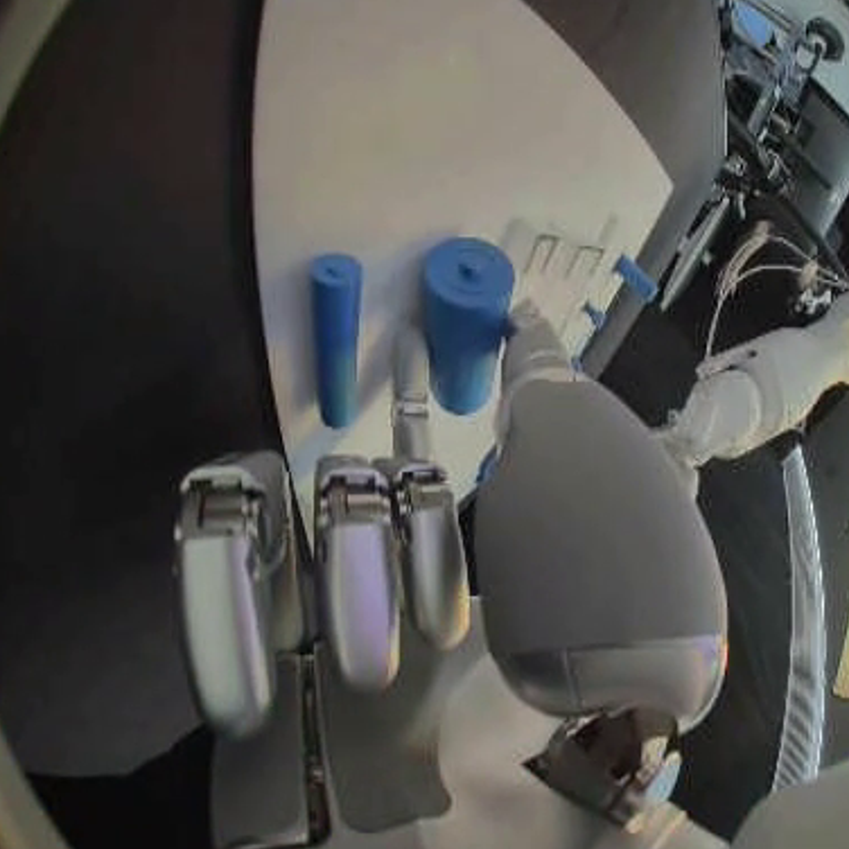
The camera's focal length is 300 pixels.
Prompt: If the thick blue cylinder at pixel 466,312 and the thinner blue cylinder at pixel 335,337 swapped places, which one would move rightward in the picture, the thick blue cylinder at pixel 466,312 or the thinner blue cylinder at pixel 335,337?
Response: the thinner blue cylinder

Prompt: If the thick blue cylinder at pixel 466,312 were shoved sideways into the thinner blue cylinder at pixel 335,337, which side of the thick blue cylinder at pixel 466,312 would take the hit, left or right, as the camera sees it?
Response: left

